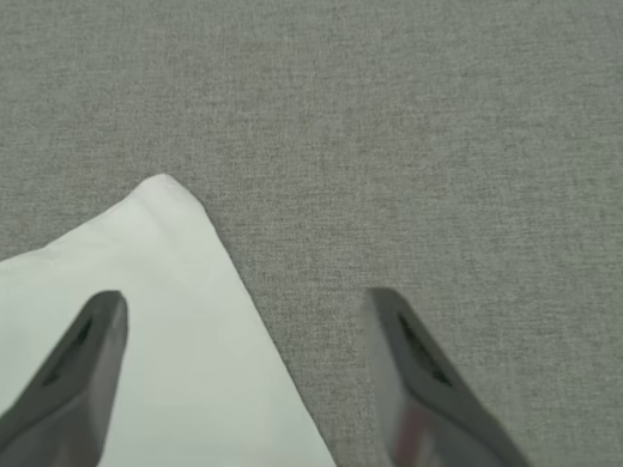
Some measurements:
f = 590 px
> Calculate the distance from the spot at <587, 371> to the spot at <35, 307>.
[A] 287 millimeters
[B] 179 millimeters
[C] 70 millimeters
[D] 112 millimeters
[B]
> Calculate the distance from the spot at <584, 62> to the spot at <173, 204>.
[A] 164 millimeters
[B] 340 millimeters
[A]
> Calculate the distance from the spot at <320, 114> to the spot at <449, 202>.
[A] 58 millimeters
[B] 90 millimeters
[A]
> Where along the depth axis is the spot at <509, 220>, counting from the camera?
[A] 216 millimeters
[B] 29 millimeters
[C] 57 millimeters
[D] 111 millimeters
[A]
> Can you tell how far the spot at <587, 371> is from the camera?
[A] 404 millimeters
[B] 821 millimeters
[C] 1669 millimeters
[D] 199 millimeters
[D]
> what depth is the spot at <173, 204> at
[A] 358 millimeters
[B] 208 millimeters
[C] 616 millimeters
[B]
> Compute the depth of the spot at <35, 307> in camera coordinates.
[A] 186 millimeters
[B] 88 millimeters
[A]
